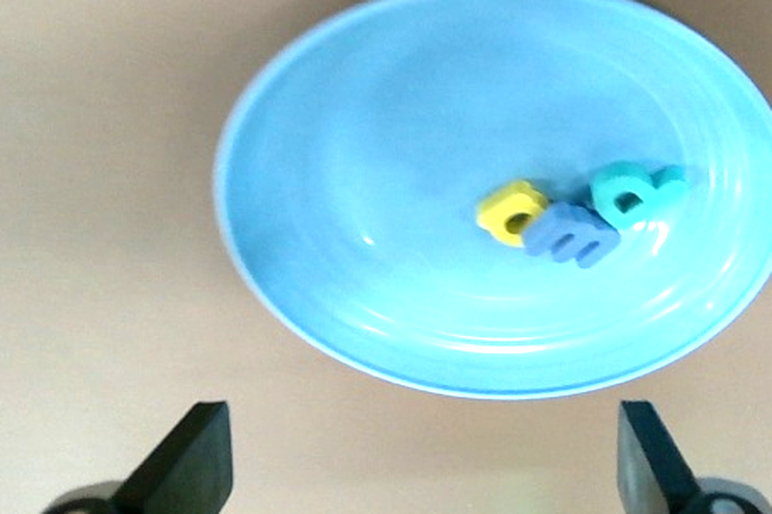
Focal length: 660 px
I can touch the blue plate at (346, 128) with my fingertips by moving 31 millimeters to the left, 70 millimeters up and 66 millimeters forward.
